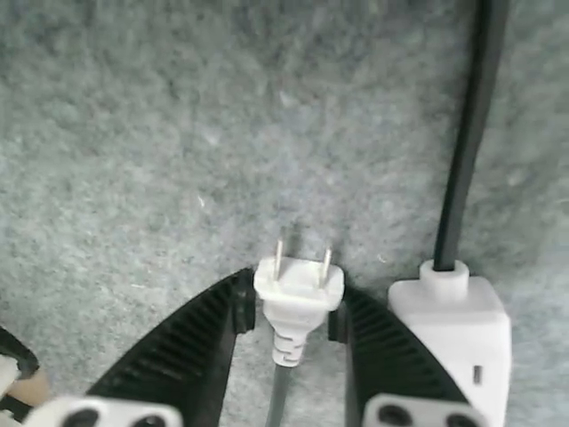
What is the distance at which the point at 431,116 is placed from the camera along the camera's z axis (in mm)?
96

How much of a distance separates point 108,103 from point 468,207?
0.326 feet

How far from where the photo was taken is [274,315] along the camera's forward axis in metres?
0.12

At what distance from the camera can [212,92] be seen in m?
0.10

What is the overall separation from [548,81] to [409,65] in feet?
0.10

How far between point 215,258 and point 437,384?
0.07 meters

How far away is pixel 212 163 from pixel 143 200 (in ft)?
0.09

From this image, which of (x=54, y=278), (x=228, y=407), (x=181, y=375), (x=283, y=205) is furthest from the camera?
(x=228, y=407)

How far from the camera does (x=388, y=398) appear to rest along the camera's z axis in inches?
3.00

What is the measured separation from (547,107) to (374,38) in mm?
43

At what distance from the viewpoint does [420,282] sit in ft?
0.39

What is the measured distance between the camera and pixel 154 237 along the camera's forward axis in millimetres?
127

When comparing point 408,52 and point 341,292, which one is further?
point 341,292

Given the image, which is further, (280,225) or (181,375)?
(280,225)

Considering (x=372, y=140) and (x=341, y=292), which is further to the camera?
(x=341, y=292)

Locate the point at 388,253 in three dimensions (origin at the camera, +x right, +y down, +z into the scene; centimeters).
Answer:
(2.9, 1.2, 11.9)

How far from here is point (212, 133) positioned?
106 mm

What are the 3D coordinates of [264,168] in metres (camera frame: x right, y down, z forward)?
(-0.008, -0.012, 0.109)

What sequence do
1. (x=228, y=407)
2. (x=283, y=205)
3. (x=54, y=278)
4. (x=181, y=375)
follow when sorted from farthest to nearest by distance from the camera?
(x=228, y=407) > (x=54, y=278) > (x=283, y=205) > (x=181, y=375)

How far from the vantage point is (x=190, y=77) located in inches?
3.90

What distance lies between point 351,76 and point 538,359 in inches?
4.33

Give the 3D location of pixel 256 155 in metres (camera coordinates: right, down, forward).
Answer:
(-0.010, -0.016, 0.107)

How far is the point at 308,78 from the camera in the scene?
0.312ft
